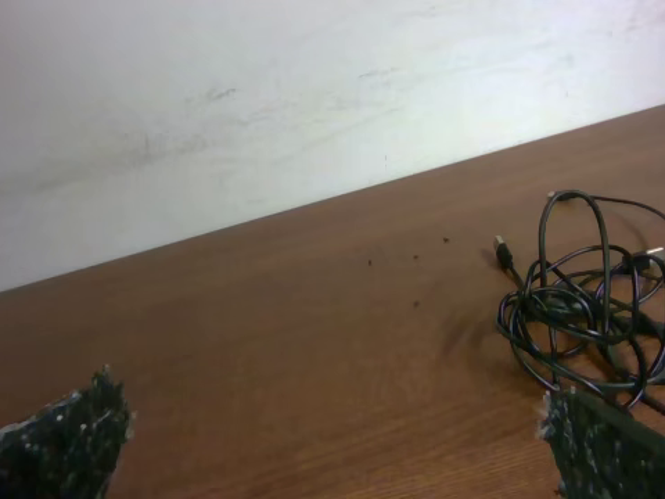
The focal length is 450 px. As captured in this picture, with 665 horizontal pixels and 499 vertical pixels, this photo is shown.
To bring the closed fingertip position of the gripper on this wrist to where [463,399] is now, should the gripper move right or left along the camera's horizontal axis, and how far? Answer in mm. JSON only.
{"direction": "right", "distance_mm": 84}

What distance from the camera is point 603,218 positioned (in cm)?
42.5

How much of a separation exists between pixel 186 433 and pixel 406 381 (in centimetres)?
16.3

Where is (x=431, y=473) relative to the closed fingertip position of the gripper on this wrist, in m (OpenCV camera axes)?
(0.055, 0.094, 0.159)

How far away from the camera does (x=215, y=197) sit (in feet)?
2.03

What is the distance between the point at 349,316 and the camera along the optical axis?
15.50 inches

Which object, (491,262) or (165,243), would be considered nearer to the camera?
(491,262)

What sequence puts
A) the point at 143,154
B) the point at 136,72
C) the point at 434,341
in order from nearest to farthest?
the point at 434,341
the point at 136,72
the point at 143,154

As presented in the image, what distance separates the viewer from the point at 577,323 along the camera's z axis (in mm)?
311

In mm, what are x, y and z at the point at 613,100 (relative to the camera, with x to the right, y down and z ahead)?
(397, -211, 618)

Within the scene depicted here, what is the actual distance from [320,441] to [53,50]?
51.9 cm

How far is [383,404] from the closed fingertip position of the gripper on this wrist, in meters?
0.22

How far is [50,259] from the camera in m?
0.63

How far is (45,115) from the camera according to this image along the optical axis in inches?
21.55

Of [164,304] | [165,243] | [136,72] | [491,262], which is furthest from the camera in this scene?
[165,243]

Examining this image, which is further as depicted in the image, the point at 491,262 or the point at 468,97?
the point at 468,97

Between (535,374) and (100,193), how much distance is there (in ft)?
1.83

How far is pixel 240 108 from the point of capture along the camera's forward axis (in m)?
0.57

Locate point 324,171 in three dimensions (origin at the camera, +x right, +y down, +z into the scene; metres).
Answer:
(-0.010, -0.107, 0.619)

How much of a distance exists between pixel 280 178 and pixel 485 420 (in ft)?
1.42

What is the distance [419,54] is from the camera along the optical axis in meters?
0.56

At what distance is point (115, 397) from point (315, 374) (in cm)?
26.2

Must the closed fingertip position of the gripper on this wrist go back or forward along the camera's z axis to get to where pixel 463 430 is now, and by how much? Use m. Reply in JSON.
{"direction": "forward", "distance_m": 0.177}

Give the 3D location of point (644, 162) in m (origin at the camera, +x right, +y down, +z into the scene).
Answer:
(0.354, -0.098, 0.494)

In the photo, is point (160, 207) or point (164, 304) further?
point (160, 207)

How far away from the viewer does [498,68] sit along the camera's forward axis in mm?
581

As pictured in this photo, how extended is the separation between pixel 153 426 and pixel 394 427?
18.4cm
